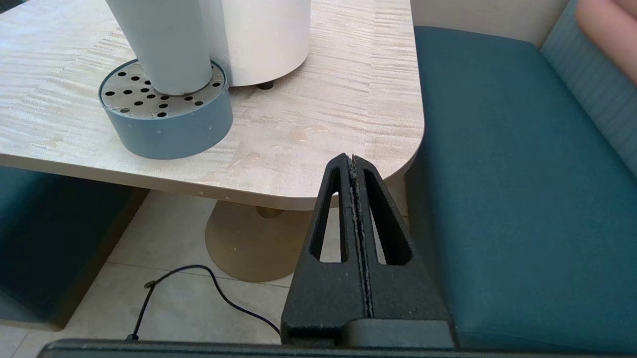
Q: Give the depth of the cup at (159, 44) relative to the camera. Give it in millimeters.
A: 265 mm.
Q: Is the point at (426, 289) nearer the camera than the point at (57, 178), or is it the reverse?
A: The point at (426, 289).
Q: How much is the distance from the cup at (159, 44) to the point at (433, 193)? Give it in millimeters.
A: 605 mm.
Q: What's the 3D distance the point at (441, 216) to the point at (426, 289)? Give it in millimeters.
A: 629 mm.
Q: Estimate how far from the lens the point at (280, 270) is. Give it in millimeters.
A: 976 mm.
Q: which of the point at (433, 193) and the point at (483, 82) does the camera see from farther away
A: The point at (483, 82).
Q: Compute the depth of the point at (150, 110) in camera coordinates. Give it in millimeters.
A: 286 mm.
